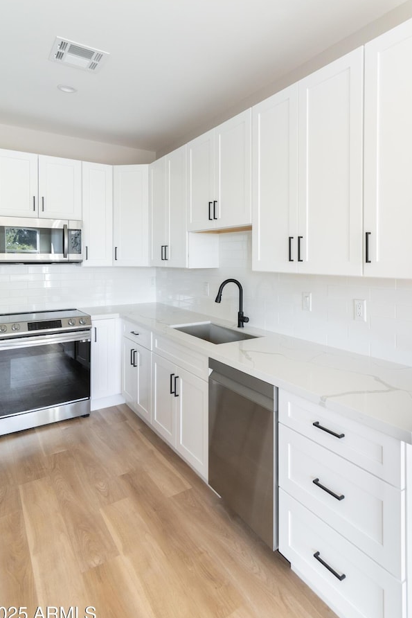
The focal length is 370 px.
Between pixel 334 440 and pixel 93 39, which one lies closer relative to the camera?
pixel 334 440

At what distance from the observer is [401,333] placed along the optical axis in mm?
1755

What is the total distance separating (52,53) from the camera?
86.1 inches

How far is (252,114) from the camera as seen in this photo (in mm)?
2162

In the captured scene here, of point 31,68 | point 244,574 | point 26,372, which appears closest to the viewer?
point 244,574

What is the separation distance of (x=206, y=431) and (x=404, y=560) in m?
1.20

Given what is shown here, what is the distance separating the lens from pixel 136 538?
1.90 meters

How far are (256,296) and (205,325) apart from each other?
0.54m

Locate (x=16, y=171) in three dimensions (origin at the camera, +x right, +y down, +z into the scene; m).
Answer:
(-1.61, -1.17, 3.12)

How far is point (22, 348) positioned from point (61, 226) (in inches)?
44.4

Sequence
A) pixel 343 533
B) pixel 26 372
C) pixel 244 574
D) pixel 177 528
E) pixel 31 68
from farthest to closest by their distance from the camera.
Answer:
pixel 26 372 > pixel 31 68 > pixel 177 528 > pixel 244 574 > pixel 343 533

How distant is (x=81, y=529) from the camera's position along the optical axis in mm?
1955

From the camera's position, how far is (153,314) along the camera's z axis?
3393 mm

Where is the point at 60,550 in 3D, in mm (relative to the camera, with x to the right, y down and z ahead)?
(-727, 1207, 1817)

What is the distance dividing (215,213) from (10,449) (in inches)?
92.7

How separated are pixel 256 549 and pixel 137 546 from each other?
602mm

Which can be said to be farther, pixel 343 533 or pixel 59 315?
pixel 59 315

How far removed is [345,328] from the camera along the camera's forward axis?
203 centimetres

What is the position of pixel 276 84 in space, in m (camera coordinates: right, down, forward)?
(0.48, -1.54, 2.52)

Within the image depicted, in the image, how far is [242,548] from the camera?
182 centimetres

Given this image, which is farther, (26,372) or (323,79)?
(26,372)

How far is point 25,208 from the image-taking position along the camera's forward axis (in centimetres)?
317

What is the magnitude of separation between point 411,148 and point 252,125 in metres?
1.04
